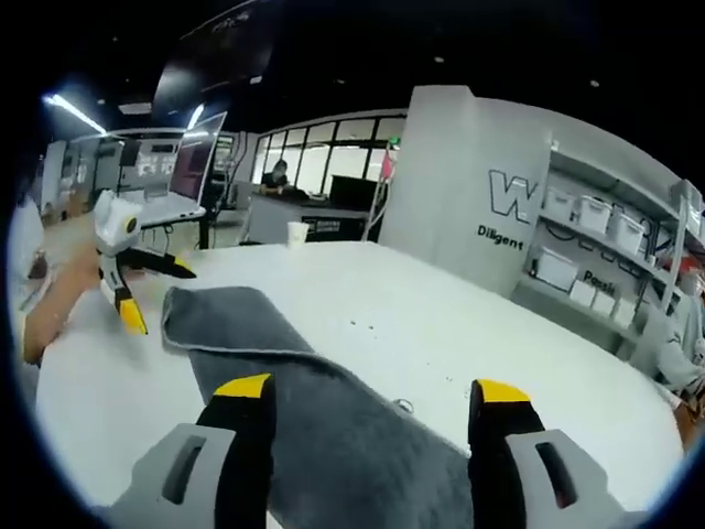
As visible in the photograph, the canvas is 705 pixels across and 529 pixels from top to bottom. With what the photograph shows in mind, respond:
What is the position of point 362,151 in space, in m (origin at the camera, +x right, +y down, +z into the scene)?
(-0.037, -2.171, 3.701)

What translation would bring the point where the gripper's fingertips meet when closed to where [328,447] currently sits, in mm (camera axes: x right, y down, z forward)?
(-45, 107, 46)

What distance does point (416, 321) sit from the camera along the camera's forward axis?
471 mm

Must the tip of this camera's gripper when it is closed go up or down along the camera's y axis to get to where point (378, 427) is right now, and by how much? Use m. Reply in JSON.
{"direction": "down", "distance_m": 0.105}

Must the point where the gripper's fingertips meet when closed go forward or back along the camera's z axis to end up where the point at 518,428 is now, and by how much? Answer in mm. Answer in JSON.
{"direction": "back", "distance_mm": 66}

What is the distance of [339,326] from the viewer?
1.291 feet

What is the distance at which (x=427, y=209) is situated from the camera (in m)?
2.570

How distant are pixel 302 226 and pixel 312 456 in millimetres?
665

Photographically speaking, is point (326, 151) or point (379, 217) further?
point (326, 151)

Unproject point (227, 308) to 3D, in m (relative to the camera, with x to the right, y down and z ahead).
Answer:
(-0.232, 0.055, 0.342)

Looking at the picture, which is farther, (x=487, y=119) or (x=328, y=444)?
(x=487, y=119)

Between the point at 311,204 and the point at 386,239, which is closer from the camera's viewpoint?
the point at 311,204

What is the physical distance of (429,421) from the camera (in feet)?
0.760

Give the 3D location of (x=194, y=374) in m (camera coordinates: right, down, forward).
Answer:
(-0.202, 0.117, 0.203)

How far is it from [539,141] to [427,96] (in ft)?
4.763

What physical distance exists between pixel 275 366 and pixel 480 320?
0.491m

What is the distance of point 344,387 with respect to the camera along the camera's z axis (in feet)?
0.820

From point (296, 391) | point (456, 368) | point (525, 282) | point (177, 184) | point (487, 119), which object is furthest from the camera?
point (487, 119)

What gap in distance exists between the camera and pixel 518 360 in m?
0.382

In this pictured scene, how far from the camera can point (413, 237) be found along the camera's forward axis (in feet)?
8.938

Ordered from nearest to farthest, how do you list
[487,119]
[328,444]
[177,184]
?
[328,444] → [177,184] → [487,119]

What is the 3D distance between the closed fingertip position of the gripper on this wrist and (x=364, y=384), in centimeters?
14.8

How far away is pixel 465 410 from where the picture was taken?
253 mm

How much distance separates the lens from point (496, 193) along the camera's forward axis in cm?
209.1

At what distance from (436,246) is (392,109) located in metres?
2.491

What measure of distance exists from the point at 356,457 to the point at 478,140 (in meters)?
2.832

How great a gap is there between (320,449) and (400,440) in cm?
8.0
